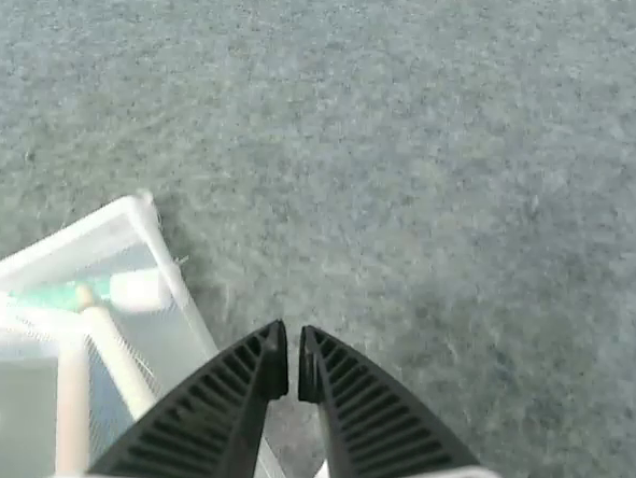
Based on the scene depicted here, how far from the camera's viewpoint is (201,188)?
0.267m

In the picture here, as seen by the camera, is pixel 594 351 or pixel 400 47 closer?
pixel 594 351

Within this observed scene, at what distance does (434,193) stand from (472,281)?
5.2 centimetres

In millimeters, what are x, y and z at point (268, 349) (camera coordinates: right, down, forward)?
(-12, 27, 119)

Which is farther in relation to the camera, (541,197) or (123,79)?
(123,79)

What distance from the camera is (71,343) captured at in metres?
0.228

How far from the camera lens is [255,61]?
0.311m

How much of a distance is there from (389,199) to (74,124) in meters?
0.195

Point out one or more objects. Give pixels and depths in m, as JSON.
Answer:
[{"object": "pouch", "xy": [101, 232], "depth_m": 0.256}]

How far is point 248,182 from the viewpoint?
0.873ft

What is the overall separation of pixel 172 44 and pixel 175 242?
0.152 meters

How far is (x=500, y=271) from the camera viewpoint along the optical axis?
9.03 inches

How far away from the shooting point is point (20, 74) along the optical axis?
321 mm

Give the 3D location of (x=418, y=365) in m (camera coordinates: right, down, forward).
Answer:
(0.044, 0.055, 0.211)

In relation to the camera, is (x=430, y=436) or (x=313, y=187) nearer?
(x=430, y=436)

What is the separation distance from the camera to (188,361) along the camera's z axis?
0.723 feet

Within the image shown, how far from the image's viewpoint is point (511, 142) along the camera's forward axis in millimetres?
265

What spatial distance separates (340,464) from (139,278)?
18.0 cm
